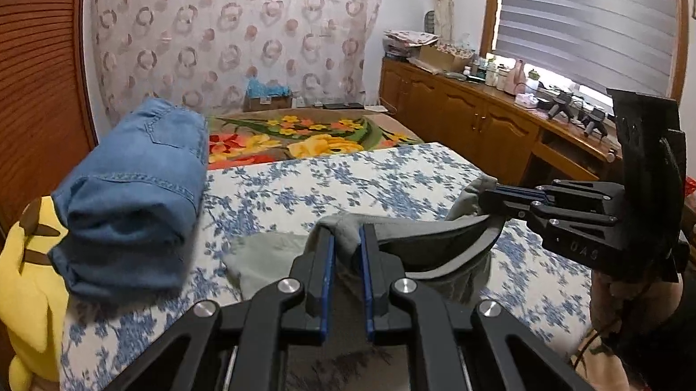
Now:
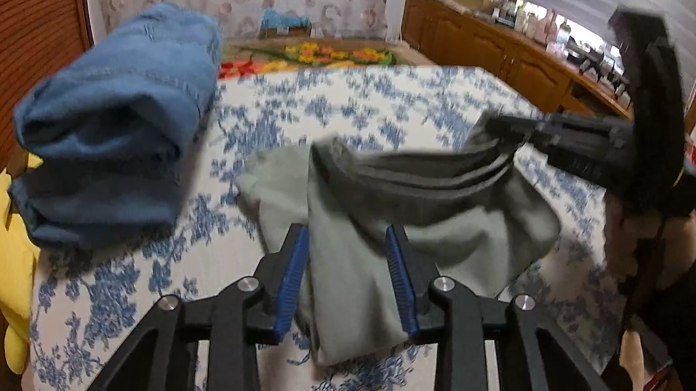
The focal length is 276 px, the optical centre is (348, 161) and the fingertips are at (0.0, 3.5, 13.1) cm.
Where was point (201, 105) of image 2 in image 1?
[195, 202]
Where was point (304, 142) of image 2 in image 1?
[275, 228]
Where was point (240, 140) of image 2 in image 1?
[226, 227]
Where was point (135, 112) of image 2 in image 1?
[151, 213]
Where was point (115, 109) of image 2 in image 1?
[137, 211]
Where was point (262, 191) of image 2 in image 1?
[241, 268]
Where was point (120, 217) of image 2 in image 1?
[140, 282]
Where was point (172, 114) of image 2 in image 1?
[177, 214]
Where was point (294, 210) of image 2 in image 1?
[264, 281]
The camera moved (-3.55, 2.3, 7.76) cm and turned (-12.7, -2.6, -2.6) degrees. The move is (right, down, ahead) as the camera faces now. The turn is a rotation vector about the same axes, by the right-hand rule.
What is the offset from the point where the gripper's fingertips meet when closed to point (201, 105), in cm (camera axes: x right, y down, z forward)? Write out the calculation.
Match in image 1: (195, 202)
Lens distortion: too large to triangulate
Estimated depth ≈ 19.0 cm
Right of the camera ≈ -11.5 cm
Down from the camera ≈ -4.4 cm
From the fingertips = (right, down, depth) - fingertips = (-11.5, -4.4, 19.0) - (0.0, 3.5, 13.1) = (-11.5, -7.9, 5.9) cm
Between the fingers? no
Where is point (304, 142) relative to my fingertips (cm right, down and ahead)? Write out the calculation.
Match in image 1: (275, 228)
Lens distortion: too large to triangulate
Estimated depth ≈ 25.4 cm
Right of the camera = (x - centre x) × depth / focal length = (304 - 348) × 25.4 / 276 = -4.0 cm
Down from the camera = (y - centre y) × depth / focal length = (142 - 161) × 25.4 / 276 = -1.7 cm
From the fingertips = (right, down, depth) - fingertips = (-4.0, -1.7, 25.4) - (0.0, 3.5, 13.1) = (-4.0, -5.2, 12.3) cm
Between the fingers? no
